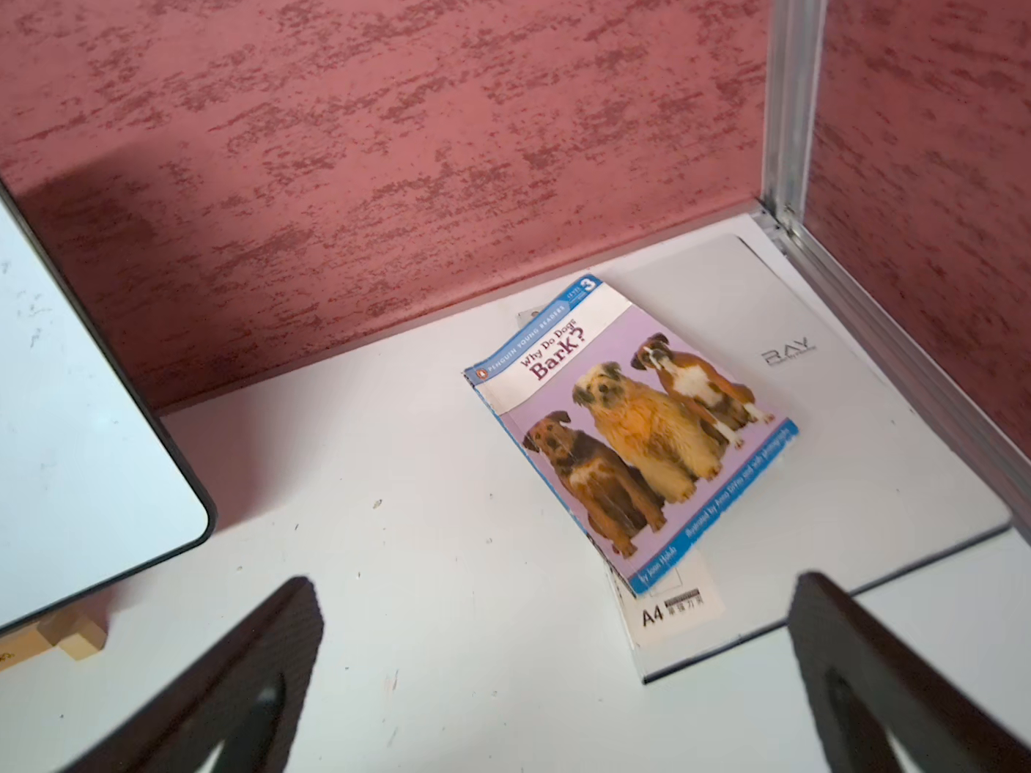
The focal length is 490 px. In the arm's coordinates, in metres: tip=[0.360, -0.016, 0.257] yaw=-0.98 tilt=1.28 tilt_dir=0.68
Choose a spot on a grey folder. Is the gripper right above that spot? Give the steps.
Grey folder: at (865, 442)
Spot straight below the gripper: below the image
Error right in the image ≈ 0.154 m
Error up in the image ≈ 0.156 m
Image right, in the arm's axes = (cos(yaw), sin(yaw)) = (cos(-0.98), sin(-0.98)) = (0.557, -0.830)
Image up, in the arm's axes = (-sin(yaw), cos(yaw)) = (0.830, 0.557)
Move = error right · image right + error up · image up = 0.154 · (0.557, -0.830) + 0.156 · (0.830, 0.557) = (0.215, -0.041) m
Target = tip + move = (0.360, -0.016) + (0.215, -0.041) = (0.575, -0.057) m
Distance to move = √(0.215² + (-0.041)²) = 0.219 m
Lined up (within 0.02 m)? 0.219 ≥ 0.02, so no
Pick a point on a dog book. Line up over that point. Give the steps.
Dog book: at (630, 427)
Spot straight below the gripper: below the image
Error right in the image ≈ 0.001 m
Error up in the image ≈ 0.182 m
Image right, in the arm's axes = (cos(yaw), sin(yaw)) = (cos(-0.98), sin(-0.98)) = (0.557, -0.830)
Image up, in the arm's axes = (-sin(yaw), cos(yaw)) = (0.830, 0.557)
Move = error right · image right + error up · image up = 0.001 · (0.557, -0.830) + 0.182 · (0.830, 0.557) = (0.152, 0.101) m
Target = tip + move = (0.360, -0.016) + (0.152, 0.101) = (0.512, 0.085) m
Distance to move = √(0.152² + 0.101²) = 0.182 m
Lined up before moving (within 0.02 m)? 0.182 ≥ 0.02, so no
